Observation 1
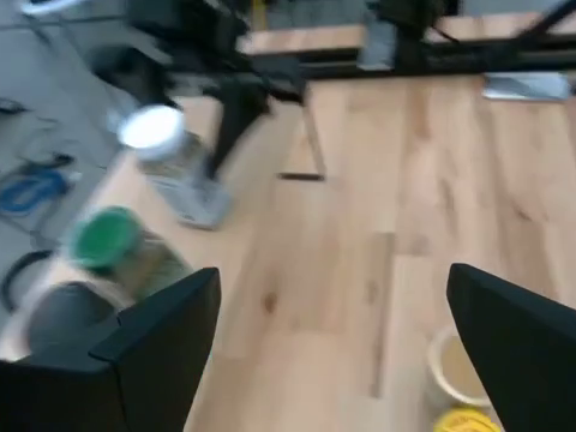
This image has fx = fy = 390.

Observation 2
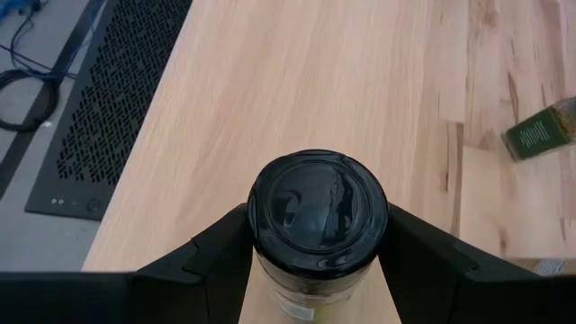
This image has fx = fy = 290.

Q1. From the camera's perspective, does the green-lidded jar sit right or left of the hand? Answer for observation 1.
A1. left

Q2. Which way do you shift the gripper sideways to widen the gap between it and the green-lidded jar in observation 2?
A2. left

